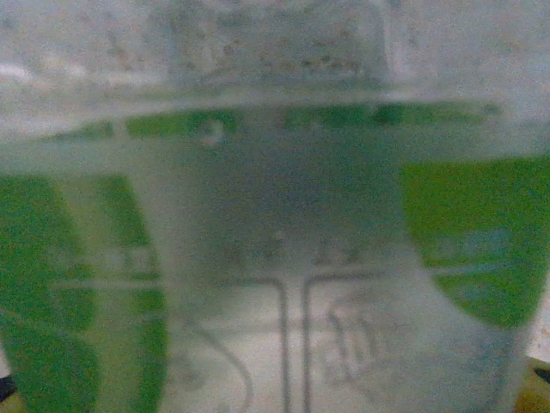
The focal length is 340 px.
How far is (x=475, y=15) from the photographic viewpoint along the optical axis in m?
0.067

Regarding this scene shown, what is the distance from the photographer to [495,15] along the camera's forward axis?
2.63 inches

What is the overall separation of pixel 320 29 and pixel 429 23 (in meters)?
0.022

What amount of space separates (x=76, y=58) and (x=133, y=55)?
13 millimetres

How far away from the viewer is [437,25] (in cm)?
6.8

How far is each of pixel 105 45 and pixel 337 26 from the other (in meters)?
0.050

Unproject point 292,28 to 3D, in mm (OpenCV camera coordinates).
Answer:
(3, -37, 69)

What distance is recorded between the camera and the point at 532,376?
0.197 feet

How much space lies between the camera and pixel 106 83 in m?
0.074

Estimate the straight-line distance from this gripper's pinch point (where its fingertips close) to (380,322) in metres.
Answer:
0.034

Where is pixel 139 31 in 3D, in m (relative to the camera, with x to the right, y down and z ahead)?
(-0.029, -0.038, 0.071)

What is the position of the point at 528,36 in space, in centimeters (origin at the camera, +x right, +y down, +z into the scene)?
(5.1, -3.5, 6.8)

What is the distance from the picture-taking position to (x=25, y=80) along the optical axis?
75 mm

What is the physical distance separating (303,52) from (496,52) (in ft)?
0.131

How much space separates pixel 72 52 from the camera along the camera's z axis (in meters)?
0.073

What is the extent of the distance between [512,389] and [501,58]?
0.210ft

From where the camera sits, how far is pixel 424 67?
0.070 m

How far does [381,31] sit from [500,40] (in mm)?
24

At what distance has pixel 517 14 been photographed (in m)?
0.066
